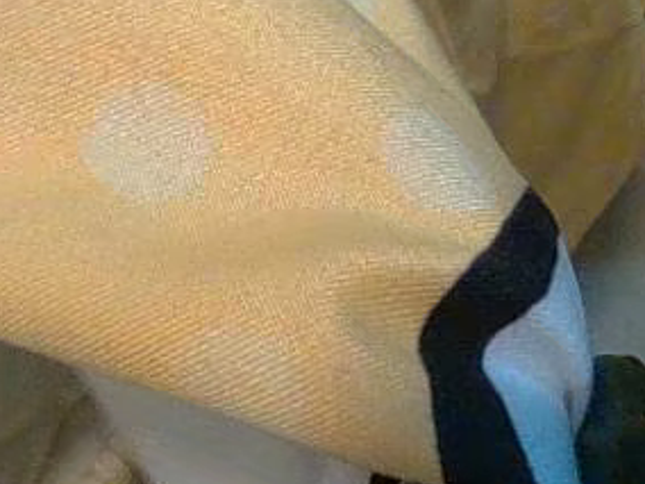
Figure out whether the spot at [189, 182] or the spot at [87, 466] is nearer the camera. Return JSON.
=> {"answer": "spot at [189, 182]"}
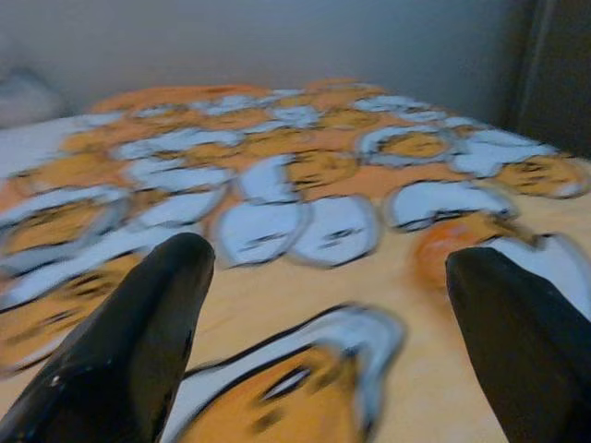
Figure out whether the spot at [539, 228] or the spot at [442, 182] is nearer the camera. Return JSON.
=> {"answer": "spot at [539, 228]"}
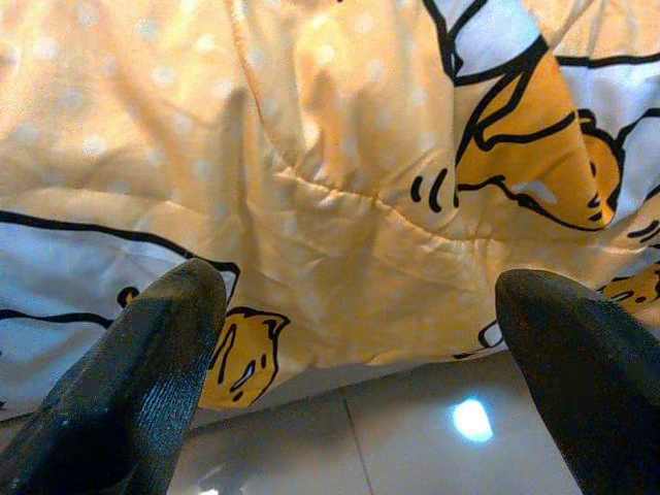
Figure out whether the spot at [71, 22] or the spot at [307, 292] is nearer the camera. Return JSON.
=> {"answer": "spot at [71, 22]"}
